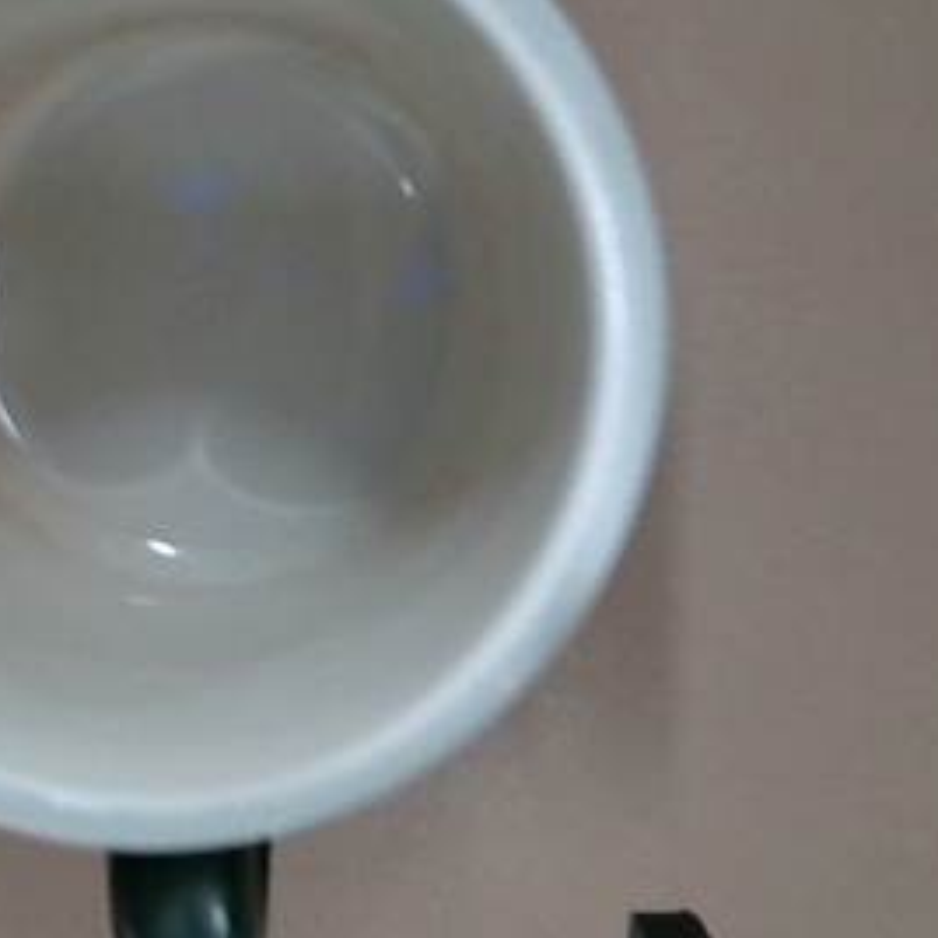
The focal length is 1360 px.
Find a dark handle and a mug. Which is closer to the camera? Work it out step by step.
Dark handle: pixel (187, 908), depth ≈ 15.4 cm
Mug: pixel (148, 271), depth ≈ 20.8 cm
Comparison: 15.4 < 20.8
Answer: dark handle
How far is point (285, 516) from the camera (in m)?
0.21
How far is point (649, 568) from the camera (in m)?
0.21
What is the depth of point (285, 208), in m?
0.21
